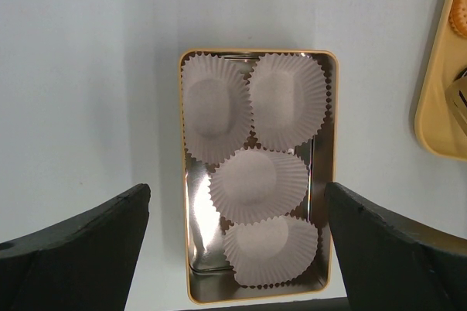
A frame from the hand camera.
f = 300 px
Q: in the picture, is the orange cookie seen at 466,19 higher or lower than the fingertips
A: higher
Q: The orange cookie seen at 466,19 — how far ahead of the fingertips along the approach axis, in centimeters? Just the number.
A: 17.9
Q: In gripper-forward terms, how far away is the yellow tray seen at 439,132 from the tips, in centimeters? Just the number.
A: 12.0
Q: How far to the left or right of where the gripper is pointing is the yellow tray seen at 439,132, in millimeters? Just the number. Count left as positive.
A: -197
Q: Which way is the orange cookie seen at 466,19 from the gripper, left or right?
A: right
